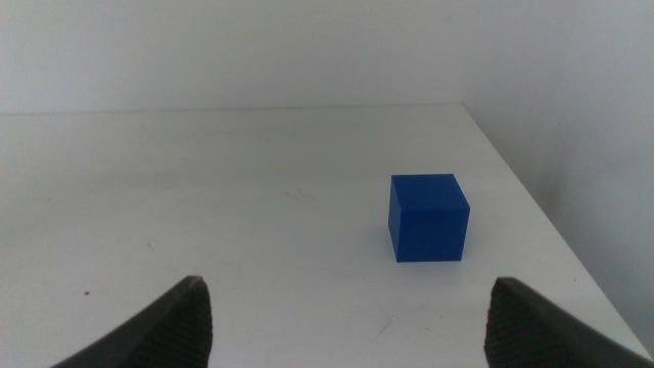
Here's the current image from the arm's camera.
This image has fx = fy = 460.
The gripper's remaining advance to be level with the blue cube is twenty-one centimetres.
Aligning the TCP with the blue cube requires a shift to the right.
